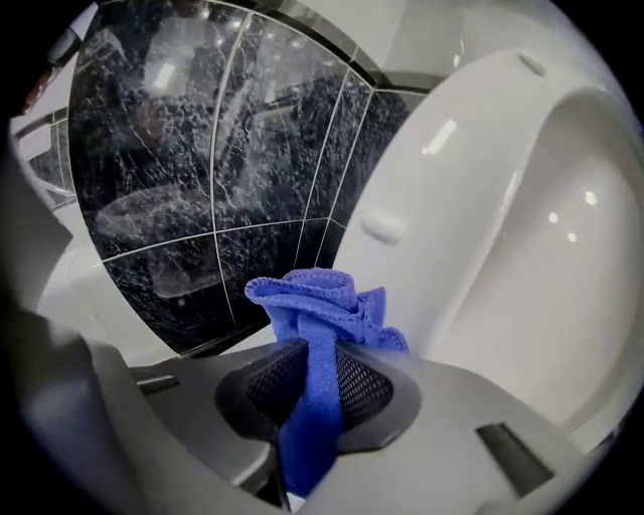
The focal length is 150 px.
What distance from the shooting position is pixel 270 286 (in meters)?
0.10

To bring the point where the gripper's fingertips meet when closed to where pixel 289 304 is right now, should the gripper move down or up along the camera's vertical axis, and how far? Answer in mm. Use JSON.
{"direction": "up", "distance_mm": 25}

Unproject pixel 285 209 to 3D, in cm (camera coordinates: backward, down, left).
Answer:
(-35.1, -12.4, 9.2)

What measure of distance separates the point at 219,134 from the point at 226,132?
1.2 centimetres

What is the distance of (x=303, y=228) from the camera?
0.44 metres

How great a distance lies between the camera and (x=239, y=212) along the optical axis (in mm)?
277

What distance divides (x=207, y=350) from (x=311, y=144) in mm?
694

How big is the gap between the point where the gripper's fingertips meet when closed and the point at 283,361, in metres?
0.04

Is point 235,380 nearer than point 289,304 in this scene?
Yes

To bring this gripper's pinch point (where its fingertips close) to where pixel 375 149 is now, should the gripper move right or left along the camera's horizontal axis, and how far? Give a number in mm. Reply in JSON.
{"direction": "right", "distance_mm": 138}

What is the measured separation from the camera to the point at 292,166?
0.950 ft

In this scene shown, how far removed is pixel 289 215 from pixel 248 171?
0.15 m

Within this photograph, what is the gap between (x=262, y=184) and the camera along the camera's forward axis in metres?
0.27

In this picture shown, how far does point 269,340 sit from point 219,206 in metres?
0.24

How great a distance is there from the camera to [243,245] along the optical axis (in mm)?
328

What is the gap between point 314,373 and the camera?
0.09 metres

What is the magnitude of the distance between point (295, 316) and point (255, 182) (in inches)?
10.72

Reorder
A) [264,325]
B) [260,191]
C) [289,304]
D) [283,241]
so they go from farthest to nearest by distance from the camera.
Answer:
[264,325], [283,241], [260,191], [289,304]

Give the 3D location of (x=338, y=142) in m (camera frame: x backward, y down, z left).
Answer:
(-0.319, -0.294, -0.037)

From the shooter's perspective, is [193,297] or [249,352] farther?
[193,297]

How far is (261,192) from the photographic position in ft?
0.93

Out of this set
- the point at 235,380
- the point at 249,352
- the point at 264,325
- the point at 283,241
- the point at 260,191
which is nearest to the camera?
the point at 235,380

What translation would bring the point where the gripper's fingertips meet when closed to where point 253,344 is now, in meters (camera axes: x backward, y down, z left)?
(-0.063, 0.053, 0.082)

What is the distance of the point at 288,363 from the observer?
0.08m

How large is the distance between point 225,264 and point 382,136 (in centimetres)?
48.7

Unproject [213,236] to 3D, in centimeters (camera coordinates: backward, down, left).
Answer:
(-26.5, -4.9, 22.0)

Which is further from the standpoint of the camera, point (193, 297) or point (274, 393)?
point (193, 297)
